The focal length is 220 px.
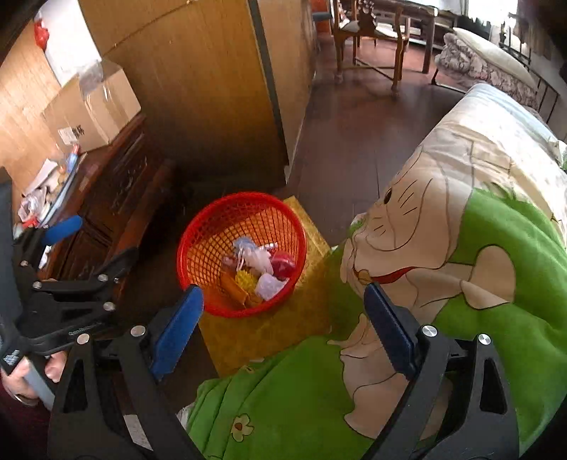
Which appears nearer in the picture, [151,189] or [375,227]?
[375,227]

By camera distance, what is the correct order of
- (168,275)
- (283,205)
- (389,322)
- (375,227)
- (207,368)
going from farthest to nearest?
(168,275), (207,368), (283,205), (375,227), (389,322)

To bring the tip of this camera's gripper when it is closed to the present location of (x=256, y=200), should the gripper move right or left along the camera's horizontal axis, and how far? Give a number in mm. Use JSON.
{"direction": "left", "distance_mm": 49}

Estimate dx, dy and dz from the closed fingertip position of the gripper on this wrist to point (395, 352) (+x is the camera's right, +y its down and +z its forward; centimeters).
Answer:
(4.3, 1.4, -6.1)

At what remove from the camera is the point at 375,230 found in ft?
0.648

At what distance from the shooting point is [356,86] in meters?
1.211

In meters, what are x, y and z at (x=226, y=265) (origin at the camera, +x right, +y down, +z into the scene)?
(-0.116, 0.079, 0.427)

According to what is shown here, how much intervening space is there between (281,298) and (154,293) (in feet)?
2.104

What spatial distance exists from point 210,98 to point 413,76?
1794 millimetres

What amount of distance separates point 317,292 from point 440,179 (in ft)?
1.168

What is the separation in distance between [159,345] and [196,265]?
333mm

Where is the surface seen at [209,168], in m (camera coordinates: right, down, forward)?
(-0.292, -0.227, 0.805)

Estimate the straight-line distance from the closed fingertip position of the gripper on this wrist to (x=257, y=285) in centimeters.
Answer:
25.2

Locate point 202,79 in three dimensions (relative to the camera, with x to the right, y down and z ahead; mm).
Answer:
(-224, -406, 472)

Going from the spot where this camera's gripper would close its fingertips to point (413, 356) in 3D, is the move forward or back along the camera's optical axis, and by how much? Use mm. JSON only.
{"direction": "back", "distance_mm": 71}

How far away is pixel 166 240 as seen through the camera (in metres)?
0.780

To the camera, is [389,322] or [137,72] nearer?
[389,322]

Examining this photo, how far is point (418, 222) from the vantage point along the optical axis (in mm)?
141

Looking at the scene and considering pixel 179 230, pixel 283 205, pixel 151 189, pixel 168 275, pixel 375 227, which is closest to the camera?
pixel 375 227

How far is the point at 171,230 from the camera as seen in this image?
801 mm

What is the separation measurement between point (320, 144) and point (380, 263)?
85.6 centimetres

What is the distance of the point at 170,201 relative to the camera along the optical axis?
2.706 ft

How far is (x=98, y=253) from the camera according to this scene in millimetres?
433

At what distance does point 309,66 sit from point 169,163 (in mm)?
960

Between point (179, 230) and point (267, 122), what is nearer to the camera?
point (267, 122)

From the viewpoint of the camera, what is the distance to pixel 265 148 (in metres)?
0.676

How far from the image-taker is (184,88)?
500 mm
